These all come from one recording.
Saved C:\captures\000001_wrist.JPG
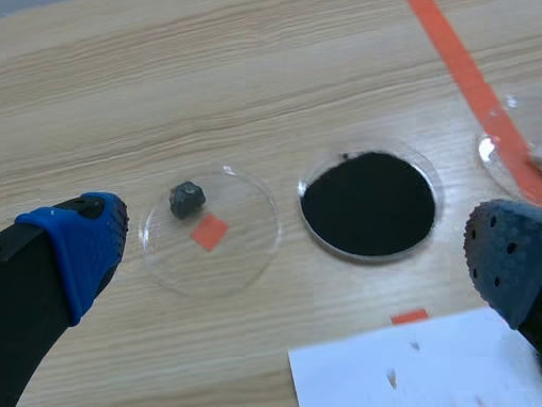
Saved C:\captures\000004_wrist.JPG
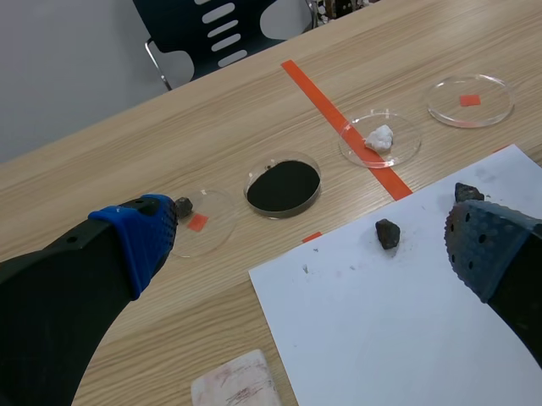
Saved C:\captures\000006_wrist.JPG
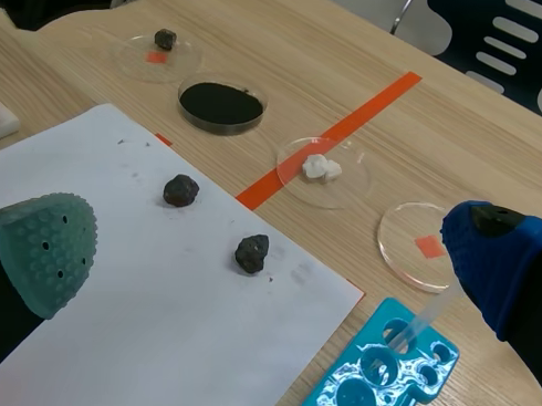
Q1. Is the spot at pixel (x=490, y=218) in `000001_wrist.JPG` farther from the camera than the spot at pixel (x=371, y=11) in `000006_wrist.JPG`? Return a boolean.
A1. false

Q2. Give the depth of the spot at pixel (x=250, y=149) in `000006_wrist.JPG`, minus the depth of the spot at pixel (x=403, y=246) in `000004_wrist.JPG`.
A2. 0.11 m

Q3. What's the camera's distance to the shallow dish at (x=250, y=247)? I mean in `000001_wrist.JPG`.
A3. ~0.27 m

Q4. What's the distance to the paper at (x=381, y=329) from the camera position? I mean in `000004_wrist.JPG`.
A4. ~0.27 m

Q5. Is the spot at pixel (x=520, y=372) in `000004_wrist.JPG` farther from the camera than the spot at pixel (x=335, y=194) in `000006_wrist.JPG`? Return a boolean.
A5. false

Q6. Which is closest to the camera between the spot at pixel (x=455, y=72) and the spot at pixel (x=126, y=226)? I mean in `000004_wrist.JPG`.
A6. the spot at pixel (x=126, y=226)

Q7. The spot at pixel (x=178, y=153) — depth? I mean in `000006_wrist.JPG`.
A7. ~0.40 m

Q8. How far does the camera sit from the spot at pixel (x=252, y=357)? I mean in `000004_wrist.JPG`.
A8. ~0.26 m

